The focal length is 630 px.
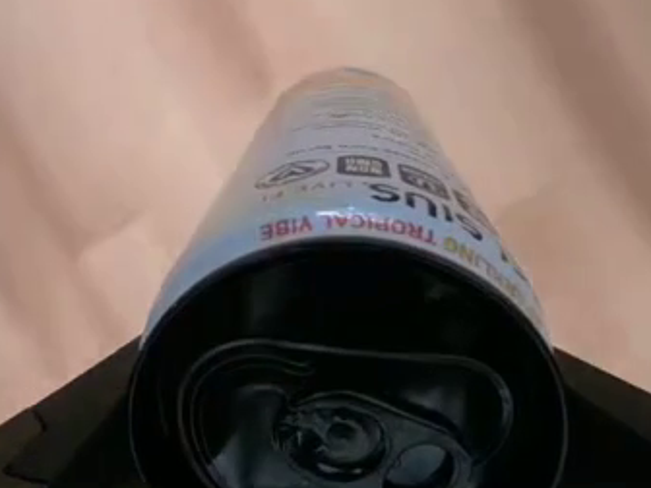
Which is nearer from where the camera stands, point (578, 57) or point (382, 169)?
point (382, 169)

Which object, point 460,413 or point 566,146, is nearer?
point 460,413

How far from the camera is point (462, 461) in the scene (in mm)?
77

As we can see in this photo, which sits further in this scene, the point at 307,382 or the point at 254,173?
the point at 254,173

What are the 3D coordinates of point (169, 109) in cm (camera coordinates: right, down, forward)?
(-7.7, -6.6, 30.6)

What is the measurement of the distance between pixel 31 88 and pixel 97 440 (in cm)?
28.8

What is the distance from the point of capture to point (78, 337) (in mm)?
326

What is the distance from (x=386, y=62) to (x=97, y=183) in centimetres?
15.5

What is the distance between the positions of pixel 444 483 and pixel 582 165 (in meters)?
0.254

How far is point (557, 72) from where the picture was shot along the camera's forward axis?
295mm

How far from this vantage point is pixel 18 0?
30.1 cm

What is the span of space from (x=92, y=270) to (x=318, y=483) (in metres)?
0.271

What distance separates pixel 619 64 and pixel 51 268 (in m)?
0.293

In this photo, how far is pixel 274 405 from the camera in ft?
0.248

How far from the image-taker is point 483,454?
7.7 centimetres

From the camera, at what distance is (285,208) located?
0.078m

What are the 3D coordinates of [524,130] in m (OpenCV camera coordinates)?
(0.091, -0.053, 0.299)

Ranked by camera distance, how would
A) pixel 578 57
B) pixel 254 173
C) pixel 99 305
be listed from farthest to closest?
pixel 99 305
pixel 578 57
pixel 254 173

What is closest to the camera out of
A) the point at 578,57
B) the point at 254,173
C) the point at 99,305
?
the point at 254,173

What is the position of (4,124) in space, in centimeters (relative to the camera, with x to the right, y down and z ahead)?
(-16.5, -6.1, 31.1)

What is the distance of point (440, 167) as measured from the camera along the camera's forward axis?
0.107 meters

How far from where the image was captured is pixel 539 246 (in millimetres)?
307
